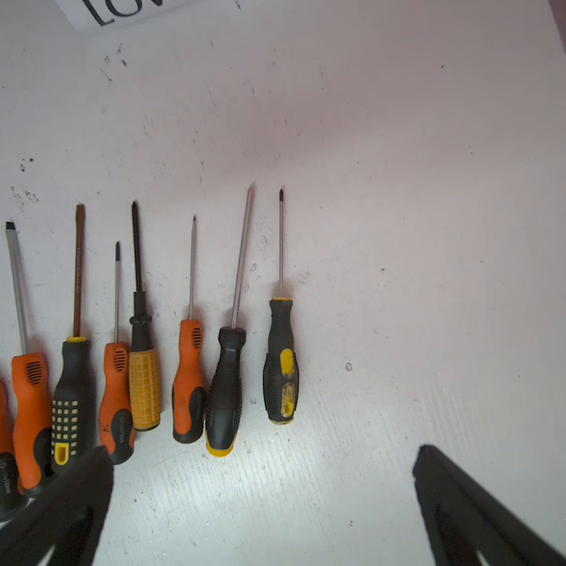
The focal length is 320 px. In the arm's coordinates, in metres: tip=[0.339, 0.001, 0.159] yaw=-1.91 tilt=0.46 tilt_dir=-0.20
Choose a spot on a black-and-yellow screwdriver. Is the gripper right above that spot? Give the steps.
Black-and-yellow screwdriver: at (280, 362)
Spot straight below the gripper: (285, 359)
Offset right in the picture ≈ -0.004 m
Offset up in the picture ≈ -0.001 m
Picture right, in the arm's axes = (cos(yaw), sin(yaw)) = (cos(-1.91), sin(-1.91)) = (-0.333, -0.943)
Picture up, in the arm's axes = (-sin(yaw), cos(yaw)) = (0.943, -0.333)
Move = offset right × picture right + offset up × picture up = -0.004 × (-0.333, -0.943) + (-0.001) × (0.943, -0.333) = (0.000, 0.004) m
Goal = tip + move = (0.339, 0.001) + (0.000, 0.004) = (0.339, 0.005) m
Distance to move = √(0.000² + 0.004²) = 0.004 m
Lined up (within 0.02 m)? 0.004 < 0.02, so yes
